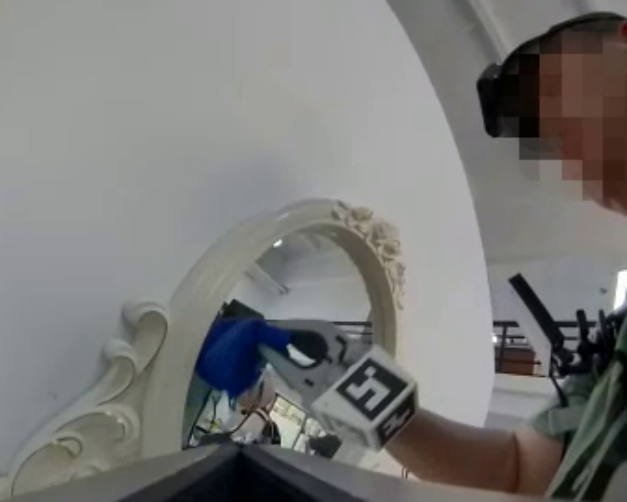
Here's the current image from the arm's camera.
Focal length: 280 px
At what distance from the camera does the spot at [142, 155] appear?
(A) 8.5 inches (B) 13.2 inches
(B)
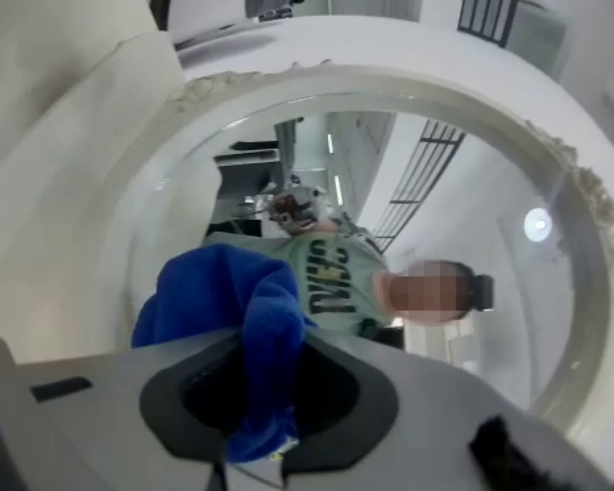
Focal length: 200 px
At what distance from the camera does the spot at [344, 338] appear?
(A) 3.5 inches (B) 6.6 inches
(A)
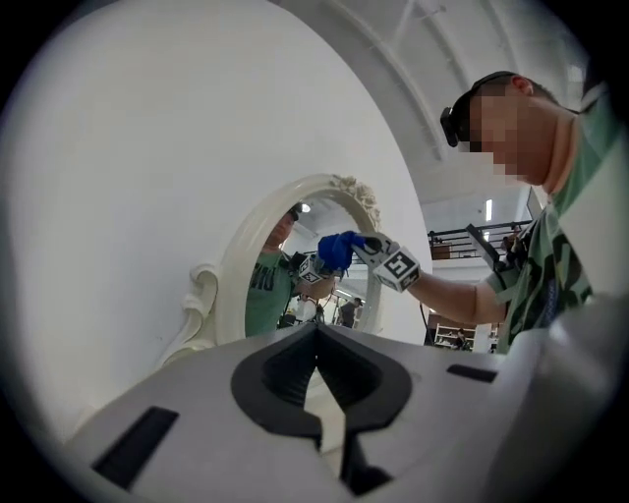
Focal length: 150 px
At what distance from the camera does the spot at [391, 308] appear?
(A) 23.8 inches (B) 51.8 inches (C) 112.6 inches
(A)
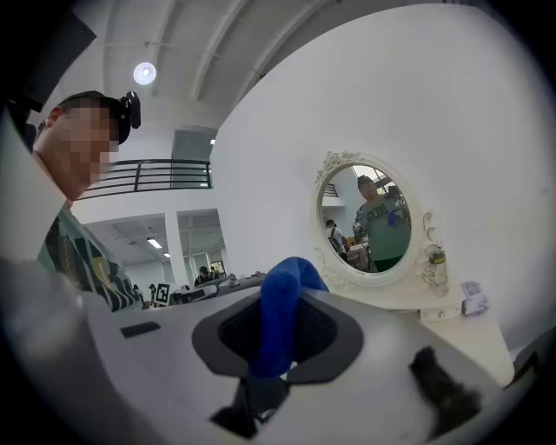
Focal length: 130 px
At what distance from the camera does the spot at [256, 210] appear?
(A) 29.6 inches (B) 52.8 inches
(B)
